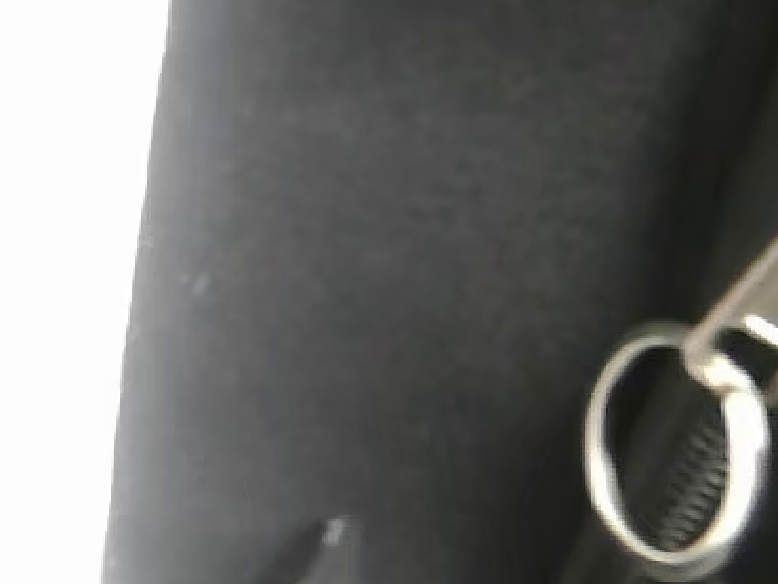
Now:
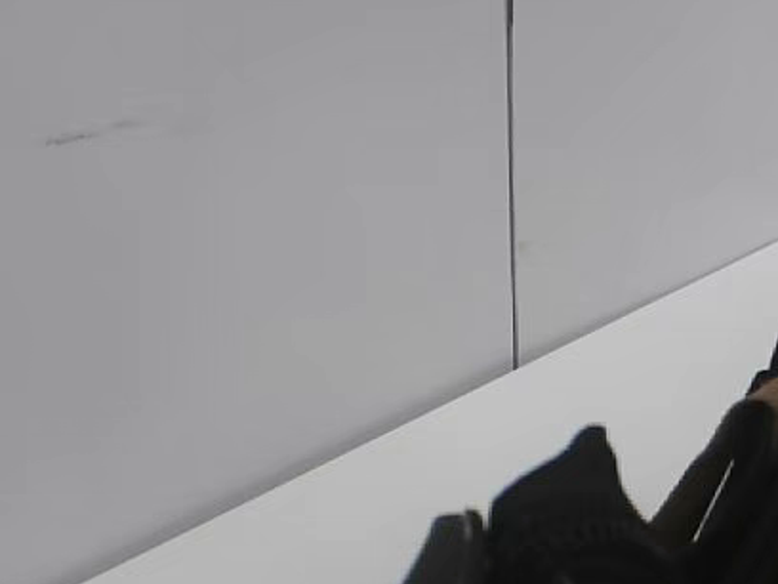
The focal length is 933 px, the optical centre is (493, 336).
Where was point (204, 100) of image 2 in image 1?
out of view
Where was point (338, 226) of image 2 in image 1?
out of view
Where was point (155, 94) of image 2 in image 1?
out of view
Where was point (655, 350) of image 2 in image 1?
out of view
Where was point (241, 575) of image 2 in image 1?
out of view
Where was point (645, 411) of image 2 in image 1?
out of view
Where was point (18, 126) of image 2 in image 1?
out of view
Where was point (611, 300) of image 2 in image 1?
out of view
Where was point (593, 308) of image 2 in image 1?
out of view
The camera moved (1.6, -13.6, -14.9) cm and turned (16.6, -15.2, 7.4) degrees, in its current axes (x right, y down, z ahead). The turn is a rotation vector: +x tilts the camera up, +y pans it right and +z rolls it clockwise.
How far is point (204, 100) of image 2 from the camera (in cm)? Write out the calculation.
Same point in image 1: out of view, so can't triangulate
Depth by eye ≈ 44.5 cm
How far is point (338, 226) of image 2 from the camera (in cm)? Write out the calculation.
Same point in image 1: out of view, so can't triangulate
Depth by eye ≈ 52.0 cm
